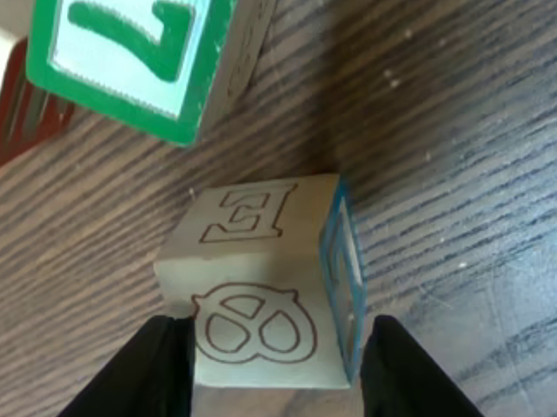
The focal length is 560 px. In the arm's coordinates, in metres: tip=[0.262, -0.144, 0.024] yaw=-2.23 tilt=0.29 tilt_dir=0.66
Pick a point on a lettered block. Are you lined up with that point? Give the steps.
Lettered block: pixel (259, 259)
Where the gripper would land: (256, 340)
Gap right in the image ≈ 0.000 m
Gap up in the image ≈ 0.016 m
Image right, in the arm's axes = (cos(yaw), sin(yaw)) = (cos(-2.23), sin(-2.23)) = (-0.612, -0.790)
Image up, in the arm's axes = (-sin(yaw), cos(yaw)) = (0.790, -0.612)
Move = gap right × image right + gap up × image up = 0.000 × (-0.612, -0.790) + 0.016 × (0.790, -0.612) = (0.013, -0.010) m
Goal = tip + move = (0.262, -0.144) + (0.013, -0.010) = (0.275, -0.154) m
Length of the move = √(0.013² + (-0.010)²) = 0.016 m
Lined up (within 0.02 m)? 0.016 < 0.02, so yes
